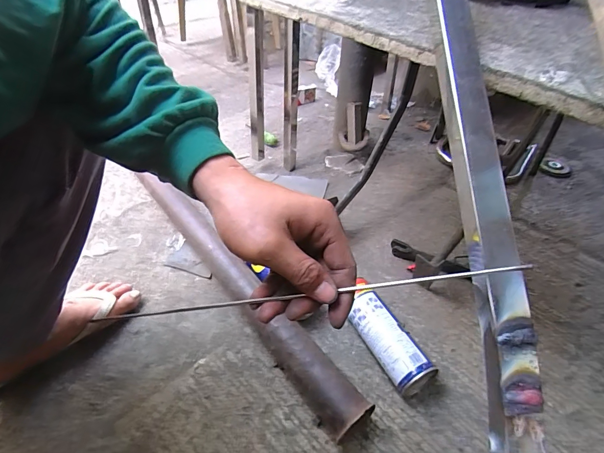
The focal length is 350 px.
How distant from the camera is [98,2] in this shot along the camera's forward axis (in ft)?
0.927

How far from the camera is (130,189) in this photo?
0.903m

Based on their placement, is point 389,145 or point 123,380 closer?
point 123,380

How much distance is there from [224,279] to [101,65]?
42.7cm

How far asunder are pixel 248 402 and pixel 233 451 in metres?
0.064

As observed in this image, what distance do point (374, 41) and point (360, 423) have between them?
0.491 metres

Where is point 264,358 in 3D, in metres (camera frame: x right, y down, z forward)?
(-0.061, 0.215, 0.577)

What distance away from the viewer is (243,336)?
60.7 cm

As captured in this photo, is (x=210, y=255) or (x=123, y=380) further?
(x=210, y=255)

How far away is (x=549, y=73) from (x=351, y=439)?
48.9 centimetres

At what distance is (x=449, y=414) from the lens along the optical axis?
1.699 feet

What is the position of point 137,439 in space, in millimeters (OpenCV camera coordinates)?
(-229, 296, 492)

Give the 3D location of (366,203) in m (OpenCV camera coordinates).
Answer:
(0.157, -0.055, 0.861)

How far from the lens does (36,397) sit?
21.20 inches

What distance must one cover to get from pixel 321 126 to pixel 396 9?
0.709 m

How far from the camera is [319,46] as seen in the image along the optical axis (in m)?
1.524

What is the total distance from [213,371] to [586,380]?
1.917 ft

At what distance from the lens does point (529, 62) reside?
308 millimetres

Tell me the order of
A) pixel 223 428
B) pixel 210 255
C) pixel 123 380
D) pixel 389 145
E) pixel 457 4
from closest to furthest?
pixel 457 4 < pixel 223 428 < pixel 123 380 < pixel 210 255 < pixel 389 145

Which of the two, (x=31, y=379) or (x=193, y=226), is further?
(x=193, y=226)

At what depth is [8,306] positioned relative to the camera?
0.447 meters

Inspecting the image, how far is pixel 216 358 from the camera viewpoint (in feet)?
1.890

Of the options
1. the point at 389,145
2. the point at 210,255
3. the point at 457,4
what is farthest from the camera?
the point at 389,145
